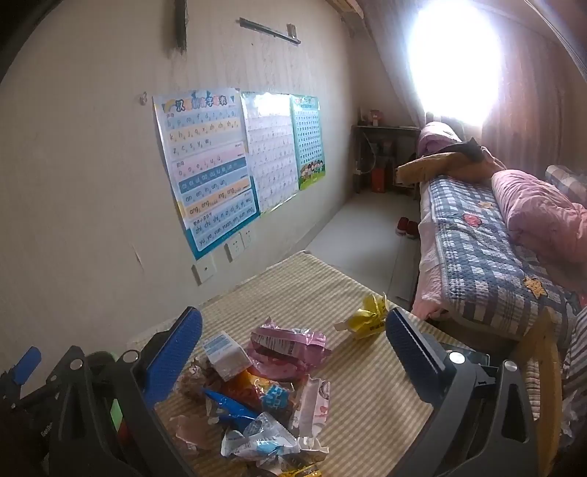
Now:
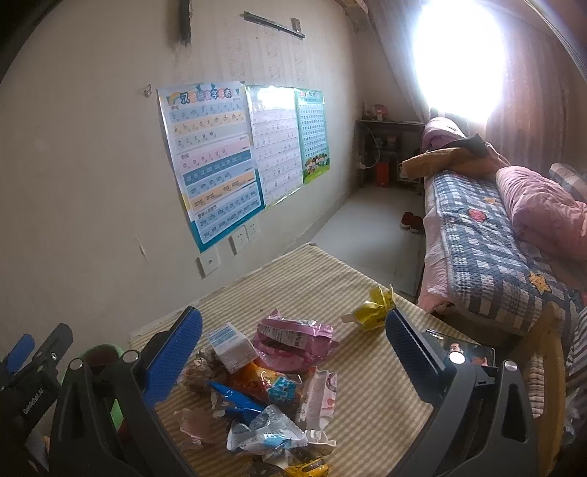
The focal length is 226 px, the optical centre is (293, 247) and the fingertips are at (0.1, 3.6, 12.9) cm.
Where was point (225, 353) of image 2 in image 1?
[219, 362]
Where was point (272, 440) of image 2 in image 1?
[265, 446]
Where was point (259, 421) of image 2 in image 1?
[253, 428]
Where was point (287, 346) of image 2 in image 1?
[281, 354]
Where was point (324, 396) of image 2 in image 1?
[317, 403]
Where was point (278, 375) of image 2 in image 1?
[271, 383]
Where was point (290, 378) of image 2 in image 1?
[283, 386]
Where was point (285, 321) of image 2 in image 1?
[279, 330]
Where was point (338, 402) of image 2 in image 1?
[331, 409]
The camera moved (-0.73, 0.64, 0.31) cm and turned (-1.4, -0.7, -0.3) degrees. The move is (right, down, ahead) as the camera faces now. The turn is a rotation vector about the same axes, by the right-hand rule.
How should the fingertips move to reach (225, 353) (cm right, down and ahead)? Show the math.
In image 1: (219, 362)
Lens distortion: too large to triangulate
Depth ≈ 27.6 cm
Right of the camera ≈ -9.3 cm
Down from the camera ≈ 14.6 cm
From the fingertips = (right, down, depth) − fingertips = (-9.3, 14.6, 27.6) − (0.1, 3.6, 12.9) = (-9.4, 11.0, 14.7) cm
If I closed now, would that point be between the fingertips? no
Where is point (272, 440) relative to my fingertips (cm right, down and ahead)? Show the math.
In image 1: (265, 446)
Lens distortion: too large to triangulate
Depth ≈ 17.5 cm
Right of the camera ≈ -2.2 cm
Down from the camera ≈ 20.6 cm
From the fingertips = (right, down, depth) − fingertips = (-2.2, 20.6, 17.5) − (0.1, 3.6, 12.9) = (-2.3, 17.0, 4.6) cm
If I closed now, would that point be between the fingertips? no
